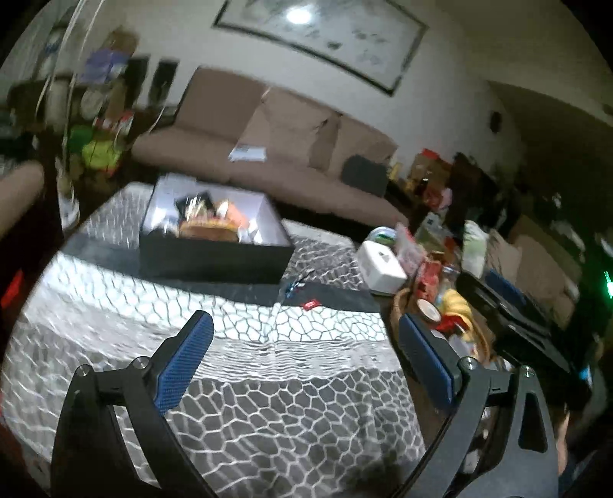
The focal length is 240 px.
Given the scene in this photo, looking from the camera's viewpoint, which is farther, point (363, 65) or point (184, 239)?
point (363, 65)

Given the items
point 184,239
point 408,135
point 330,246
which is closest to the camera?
point 184,239

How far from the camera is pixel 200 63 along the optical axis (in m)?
1.335

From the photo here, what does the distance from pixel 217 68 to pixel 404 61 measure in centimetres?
167.6

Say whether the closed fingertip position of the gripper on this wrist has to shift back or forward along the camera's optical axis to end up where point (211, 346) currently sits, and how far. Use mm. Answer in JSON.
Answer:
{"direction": "forward", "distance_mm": 240}

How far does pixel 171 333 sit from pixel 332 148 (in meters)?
1.713

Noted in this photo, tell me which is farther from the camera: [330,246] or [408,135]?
[408,135]

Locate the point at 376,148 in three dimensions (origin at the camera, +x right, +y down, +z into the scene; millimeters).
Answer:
(586, -803, 1767)

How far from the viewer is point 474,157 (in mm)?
2322

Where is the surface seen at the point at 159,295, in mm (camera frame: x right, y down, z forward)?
(-289, 98, 400)

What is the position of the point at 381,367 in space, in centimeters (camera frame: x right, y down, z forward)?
(17.6, 27.9, 47.4)

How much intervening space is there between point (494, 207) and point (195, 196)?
3.217 m

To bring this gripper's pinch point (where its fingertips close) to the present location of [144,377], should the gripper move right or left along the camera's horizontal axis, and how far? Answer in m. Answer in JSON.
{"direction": "left", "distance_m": 0.057}

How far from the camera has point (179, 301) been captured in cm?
41.5

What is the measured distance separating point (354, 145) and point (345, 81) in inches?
25.26

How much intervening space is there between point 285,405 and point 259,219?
542 millimetres

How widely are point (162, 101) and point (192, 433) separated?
2138 millimetres

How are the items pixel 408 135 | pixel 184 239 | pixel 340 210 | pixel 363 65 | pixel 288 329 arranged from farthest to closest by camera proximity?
1. pixel 408 135
2. pixel 363 65
3. pixel 340 210
4. pixel 288 329
5. pixel 184 239

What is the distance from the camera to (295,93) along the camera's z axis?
1.572m

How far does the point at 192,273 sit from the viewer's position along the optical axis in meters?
0.455

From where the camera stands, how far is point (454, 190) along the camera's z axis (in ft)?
7.304

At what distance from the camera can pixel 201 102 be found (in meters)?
1.382

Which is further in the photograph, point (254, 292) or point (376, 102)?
point (376, 102)

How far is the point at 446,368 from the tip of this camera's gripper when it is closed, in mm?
82

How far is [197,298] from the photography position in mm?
440

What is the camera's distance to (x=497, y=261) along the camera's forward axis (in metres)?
1.046

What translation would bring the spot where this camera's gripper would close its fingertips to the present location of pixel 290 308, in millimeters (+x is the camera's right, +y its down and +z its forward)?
(-32, 108, 398)
